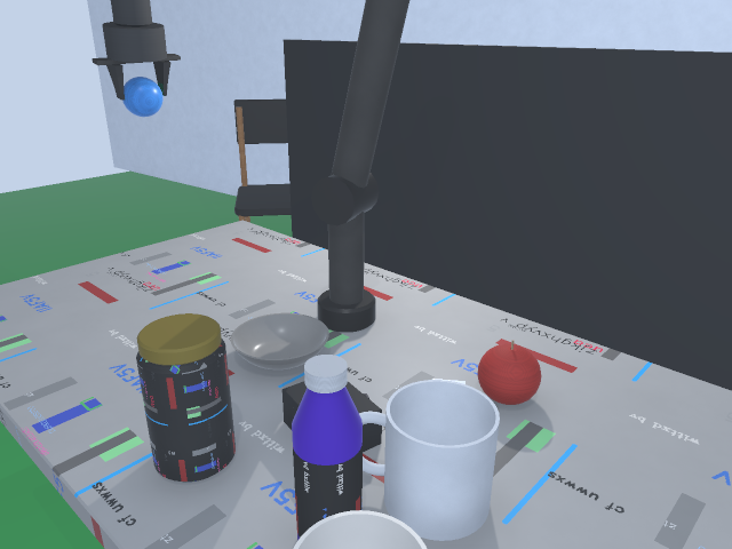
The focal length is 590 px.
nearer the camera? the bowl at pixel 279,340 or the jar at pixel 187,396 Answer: jar
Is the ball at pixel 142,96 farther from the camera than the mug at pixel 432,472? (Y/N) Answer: Y.
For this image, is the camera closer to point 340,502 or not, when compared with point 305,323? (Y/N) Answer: Y.
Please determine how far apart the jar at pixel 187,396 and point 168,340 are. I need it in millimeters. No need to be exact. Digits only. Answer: 49
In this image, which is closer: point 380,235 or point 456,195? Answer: point 456,195
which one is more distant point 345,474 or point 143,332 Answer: point 143,332
